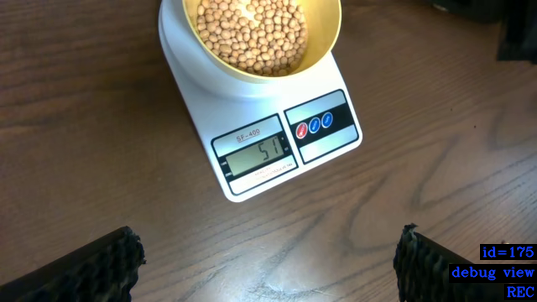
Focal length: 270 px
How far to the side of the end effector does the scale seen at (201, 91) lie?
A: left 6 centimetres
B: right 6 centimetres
A

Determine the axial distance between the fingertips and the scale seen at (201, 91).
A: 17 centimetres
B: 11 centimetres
A

